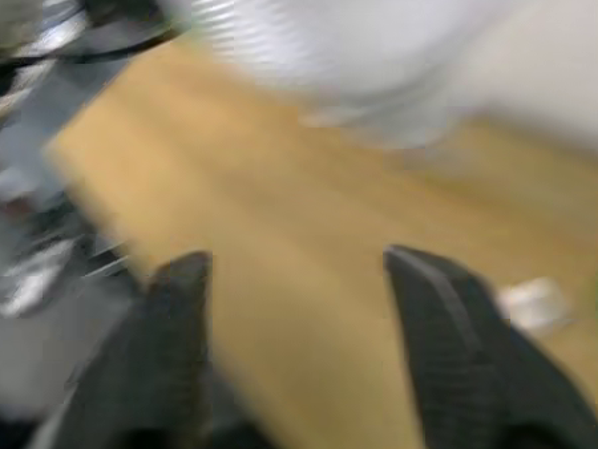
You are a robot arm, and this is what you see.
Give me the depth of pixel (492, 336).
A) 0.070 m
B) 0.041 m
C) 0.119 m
A) 0.070 m
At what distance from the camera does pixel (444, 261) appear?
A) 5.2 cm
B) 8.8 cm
B) 8.8 cm
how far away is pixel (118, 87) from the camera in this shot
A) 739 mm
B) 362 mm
A) 739 mm
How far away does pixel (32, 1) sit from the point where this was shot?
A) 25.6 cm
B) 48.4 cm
A) 25.6 cm
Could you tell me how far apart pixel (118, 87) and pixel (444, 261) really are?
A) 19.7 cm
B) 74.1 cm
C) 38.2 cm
B) 74.1 cm
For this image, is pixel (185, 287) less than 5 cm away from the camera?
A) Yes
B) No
B) No
